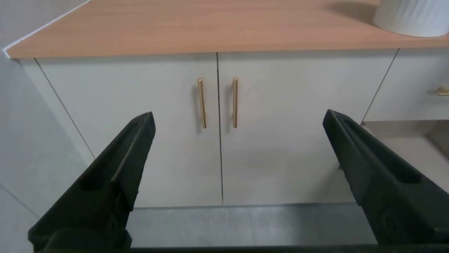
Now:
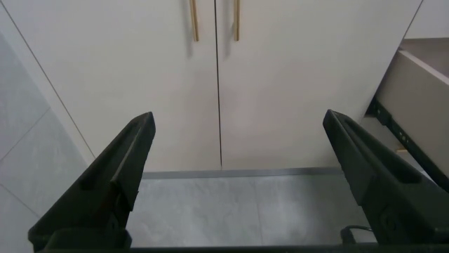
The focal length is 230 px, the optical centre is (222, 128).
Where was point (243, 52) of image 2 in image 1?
[240, 130]
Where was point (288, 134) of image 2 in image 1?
[278, 180]
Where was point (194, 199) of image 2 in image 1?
[200, 227]
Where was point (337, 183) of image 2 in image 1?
[321, 212]
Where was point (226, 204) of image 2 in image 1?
[227, 231]
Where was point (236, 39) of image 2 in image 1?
[235, 126]
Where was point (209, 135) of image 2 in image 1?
[213, 181]
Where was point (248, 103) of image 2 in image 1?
[244, 161]
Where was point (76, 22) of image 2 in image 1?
[113, 113]
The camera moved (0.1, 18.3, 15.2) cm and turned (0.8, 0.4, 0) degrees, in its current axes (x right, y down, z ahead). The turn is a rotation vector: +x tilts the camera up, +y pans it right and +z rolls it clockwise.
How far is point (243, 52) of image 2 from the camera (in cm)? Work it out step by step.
Same point in image 1: (240, 130)
Lens distortion: small
Without the rotation = (240, 130) rotated by (-0.8, -0.4, 0) degrees = (238, 133)
Shift in y = 133 - 52 = 81 px
Pixels from centre = 133 - 128 = 5 px
Depth = (focal length * move down - pixels from centre * move ahead) / shift = (230 * 18.3 - 5 * 15.2) / 81 = (4209 - 76) / 81 = 4133 / 81 = 51.0 cm
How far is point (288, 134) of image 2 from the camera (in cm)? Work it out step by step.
Same point in image 1: (278, 180)
Lens distortion: small
Without the rotation = (278, 180) rotated by (-0.8, -0.4, 0) degrees = (276, 183)
Shift in y = 183 - 134 = 49 px
Pixels from centre = 183 - 128 = 55 px
Depth = (focal length * move down - pixels from centre * move ahead) / shift = (230 * 18.3 - 55 * 15.2) / 49 = (4209 - 836) / 49 = 3373 / 49 = 68.8 cm
